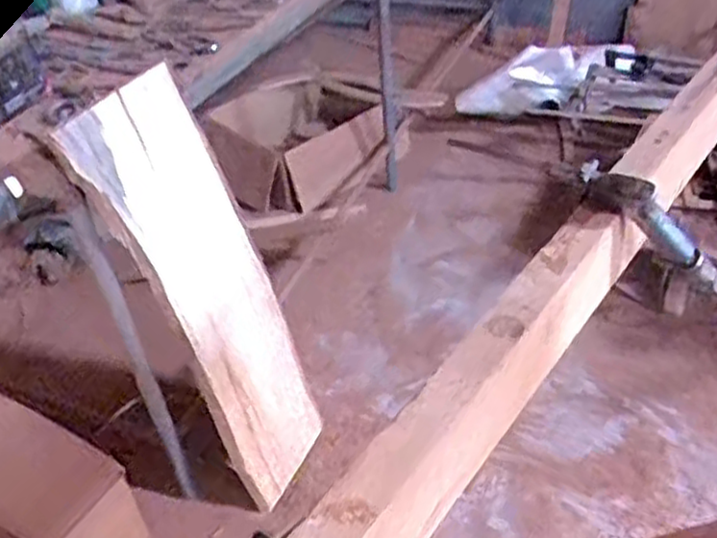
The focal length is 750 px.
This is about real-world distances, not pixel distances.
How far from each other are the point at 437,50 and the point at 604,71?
0.49 metres

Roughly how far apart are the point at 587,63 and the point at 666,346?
957 millimetres

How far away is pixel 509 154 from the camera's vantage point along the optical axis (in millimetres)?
2229

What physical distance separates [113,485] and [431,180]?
50.65 inches

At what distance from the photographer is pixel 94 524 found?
1.29 metres

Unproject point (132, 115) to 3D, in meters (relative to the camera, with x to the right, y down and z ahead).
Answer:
(-0.328, -0.222, 1.079)

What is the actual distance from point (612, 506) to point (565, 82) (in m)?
1.25

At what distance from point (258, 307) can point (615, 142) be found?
4.396 ft

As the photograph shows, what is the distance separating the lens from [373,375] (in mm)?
1716

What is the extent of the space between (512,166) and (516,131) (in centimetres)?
13.3

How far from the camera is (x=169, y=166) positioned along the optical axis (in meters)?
1.16

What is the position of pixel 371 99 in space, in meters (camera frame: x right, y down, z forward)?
(0.037, -0.488, 2.145)

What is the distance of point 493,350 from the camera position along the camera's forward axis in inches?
17.56

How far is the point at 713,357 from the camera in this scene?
1.58 meters

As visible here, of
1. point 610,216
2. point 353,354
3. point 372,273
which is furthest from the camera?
point 372,273

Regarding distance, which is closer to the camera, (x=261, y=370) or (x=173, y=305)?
(x=173, y=305)

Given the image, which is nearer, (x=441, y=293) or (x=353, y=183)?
(x=441, y=293)

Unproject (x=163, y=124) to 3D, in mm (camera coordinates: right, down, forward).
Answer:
(-296, -220, 1133)

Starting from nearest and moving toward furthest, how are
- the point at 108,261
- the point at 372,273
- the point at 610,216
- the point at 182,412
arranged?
the point at 610,216 < the point at 108,261 < the point at 182,412 < the point at 372,273

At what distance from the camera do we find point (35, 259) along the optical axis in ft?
6.39

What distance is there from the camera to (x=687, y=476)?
1446 millimetres

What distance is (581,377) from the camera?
1.63m

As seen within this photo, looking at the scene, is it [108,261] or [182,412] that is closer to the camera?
[108,261]
